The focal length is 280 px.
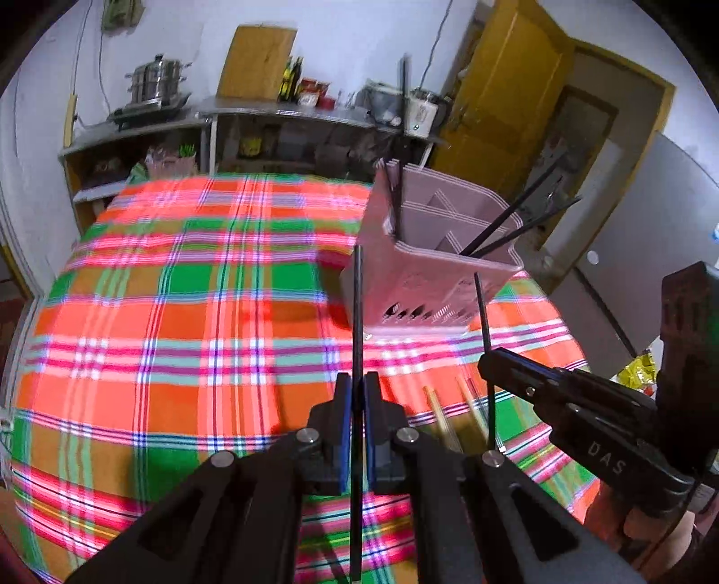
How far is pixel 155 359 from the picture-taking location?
18.5 centimetres

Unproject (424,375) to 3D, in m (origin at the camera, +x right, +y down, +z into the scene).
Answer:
(0.067, 0.064, 0.255)

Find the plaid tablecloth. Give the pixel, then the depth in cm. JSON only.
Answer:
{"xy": [180, 315], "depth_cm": 21.7}

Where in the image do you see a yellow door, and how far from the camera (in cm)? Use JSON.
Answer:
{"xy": [503, 99], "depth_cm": 107.3}

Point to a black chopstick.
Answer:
(357, 306)

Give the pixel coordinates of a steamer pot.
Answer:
[155,83]

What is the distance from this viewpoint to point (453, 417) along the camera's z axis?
231 mm

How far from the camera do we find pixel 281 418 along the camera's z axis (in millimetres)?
193

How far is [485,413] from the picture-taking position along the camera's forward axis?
0.240 metres

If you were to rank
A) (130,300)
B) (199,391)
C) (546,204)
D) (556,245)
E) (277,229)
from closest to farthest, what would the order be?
1. (199,391)
2. (130,300)
3. (277,229)
4. (556,245)
5. (546,204)

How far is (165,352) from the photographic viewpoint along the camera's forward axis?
19.2cm

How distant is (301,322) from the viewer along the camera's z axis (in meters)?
0.252

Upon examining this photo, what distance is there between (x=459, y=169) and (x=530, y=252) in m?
1.583

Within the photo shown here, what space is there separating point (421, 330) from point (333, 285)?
4.13 inches

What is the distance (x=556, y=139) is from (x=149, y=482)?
4193 millimetres

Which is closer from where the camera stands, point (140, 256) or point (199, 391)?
point (199, 391)

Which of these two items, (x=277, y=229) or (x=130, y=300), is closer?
(x=130, y=300)

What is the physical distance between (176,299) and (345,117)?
1.160 m

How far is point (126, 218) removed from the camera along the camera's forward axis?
0.285m

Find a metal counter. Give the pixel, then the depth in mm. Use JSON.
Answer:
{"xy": [252, 110], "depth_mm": 816}

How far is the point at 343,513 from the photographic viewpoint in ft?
0.518

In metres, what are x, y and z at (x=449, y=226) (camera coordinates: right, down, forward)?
(0.086, -0.075, 0.234)
